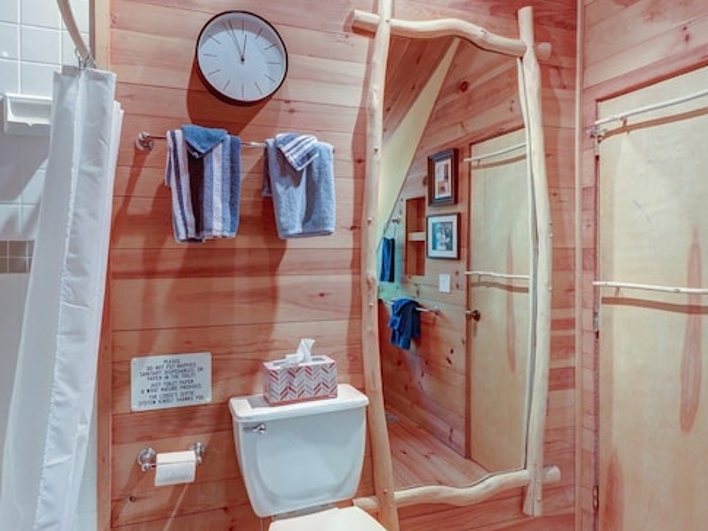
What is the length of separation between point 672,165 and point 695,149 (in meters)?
0.08

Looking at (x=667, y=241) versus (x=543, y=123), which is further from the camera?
(x=543, y=123)

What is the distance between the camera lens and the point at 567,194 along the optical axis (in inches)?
81.1

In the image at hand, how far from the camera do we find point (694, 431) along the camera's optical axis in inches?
64.0

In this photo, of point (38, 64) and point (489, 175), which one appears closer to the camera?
point (38, 64)

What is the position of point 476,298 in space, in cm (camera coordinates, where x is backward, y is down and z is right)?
(-188, 13, 47)

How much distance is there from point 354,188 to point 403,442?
95 cm

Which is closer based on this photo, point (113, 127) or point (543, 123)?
point (113, 127)

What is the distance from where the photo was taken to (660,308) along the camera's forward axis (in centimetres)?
174

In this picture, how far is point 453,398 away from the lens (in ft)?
6.00

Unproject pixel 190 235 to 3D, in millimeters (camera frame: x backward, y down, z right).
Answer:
(-1414, -88, -486)

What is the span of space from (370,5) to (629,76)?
1005 mm

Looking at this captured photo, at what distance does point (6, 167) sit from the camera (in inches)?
54.8

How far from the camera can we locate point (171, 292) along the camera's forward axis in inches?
60.3

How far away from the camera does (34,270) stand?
3.38 ft

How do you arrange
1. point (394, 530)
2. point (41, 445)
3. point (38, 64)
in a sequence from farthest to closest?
point (394, 530) > point (38, 64) > point (41, 445)

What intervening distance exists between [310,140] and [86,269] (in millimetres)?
810

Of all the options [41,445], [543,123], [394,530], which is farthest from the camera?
[543,123]

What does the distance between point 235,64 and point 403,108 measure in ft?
1.98

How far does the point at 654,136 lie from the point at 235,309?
1.60 metres

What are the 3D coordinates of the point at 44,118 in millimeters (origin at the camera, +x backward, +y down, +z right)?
(-1374, -425, -898)

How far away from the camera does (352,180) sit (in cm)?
174

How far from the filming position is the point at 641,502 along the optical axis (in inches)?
70.8
